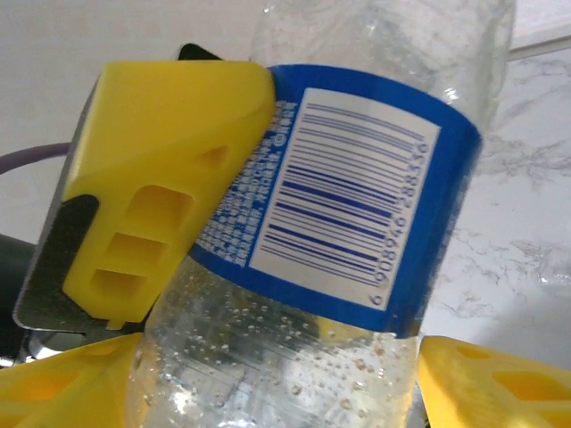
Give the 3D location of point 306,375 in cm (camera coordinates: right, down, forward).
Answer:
(0.4, 2.9, 6.5)

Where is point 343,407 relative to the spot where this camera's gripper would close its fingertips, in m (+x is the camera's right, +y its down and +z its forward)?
(0.010, 0.000, -0.027)

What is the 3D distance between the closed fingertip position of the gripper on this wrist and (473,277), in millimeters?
476

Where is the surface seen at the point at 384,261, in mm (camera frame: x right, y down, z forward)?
(18, 8, 64)

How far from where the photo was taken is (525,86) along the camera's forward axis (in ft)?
1.857

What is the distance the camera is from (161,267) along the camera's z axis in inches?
2.88

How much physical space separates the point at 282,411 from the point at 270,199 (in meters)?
0.039

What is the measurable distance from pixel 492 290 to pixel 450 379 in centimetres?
45.6

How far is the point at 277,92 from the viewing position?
0.065 metres

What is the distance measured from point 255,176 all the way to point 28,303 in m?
0.051

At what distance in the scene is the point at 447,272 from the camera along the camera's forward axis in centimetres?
51.9

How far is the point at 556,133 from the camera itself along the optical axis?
494 millimetres

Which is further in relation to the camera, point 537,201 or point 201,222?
point 537,201

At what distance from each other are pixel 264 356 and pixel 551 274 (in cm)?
48.1

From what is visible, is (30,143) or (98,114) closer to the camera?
(98,114)

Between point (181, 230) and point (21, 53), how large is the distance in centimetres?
43.3

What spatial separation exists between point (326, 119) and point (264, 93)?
12 mm

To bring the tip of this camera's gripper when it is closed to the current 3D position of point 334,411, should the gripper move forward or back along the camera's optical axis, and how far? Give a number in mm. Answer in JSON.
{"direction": "back", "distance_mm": 28}

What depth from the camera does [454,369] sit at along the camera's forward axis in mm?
73

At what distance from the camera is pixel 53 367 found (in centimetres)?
7.1

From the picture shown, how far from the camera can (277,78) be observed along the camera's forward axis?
66 millimetres

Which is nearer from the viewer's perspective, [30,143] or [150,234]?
[150,234]

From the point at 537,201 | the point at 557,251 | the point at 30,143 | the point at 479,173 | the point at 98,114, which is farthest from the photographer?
the point at 479,173

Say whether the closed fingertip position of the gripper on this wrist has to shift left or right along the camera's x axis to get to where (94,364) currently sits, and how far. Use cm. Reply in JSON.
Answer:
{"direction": "left", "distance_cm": 4.0}

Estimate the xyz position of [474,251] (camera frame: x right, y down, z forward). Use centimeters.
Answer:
(27.2, 5.0, 50.3)

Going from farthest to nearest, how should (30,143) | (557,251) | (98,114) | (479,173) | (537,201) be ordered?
(479,173) > (537,201) > (557,251) > (30,143) > (98,114)

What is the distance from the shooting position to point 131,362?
7.9 centimetres
